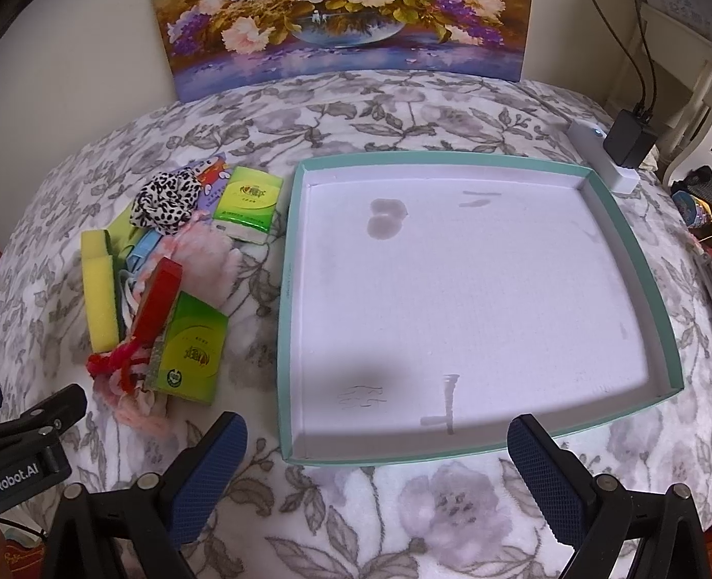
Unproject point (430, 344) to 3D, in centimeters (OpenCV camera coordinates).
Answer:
(4.8, 3.5, 19.7)

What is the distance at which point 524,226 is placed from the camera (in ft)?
0.79

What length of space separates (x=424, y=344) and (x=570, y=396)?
11.2 cm

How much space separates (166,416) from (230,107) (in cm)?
42.7

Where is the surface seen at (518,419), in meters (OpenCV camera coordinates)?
(0.055, 0.043, 0.089)

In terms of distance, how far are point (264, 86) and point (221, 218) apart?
34.4cm

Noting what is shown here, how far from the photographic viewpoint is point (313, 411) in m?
0.18

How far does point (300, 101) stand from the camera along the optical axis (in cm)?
37.2

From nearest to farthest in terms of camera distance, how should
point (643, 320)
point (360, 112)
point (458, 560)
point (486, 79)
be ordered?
1. point (458, 560)
2. point (643, 320)
3. point (360, 112)
4. point (486, 79)

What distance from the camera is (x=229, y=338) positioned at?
0.697 feet

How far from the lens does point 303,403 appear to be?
185 mm

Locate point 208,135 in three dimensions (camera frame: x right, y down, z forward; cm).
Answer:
(-20.0, -21.2, 35.5)

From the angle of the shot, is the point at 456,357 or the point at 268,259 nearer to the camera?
the point at 456,357

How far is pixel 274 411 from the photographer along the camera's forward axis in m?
0.18

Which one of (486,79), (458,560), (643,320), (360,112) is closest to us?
(458,560)

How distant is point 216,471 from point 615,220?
13.64 inches

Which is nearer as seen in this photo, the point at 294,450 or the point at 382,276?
the point at 294,450

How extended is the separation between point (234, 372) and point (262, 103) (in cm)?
38.0

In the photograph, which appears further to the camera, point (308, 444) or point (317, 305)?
point (317, 305)

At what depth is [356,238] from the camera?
242 mm

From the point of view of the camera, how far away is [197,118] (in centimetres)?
39.5

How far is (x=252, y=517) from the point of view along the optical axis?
15.0cm

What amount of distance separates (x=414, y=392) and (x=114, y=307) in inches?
8.60
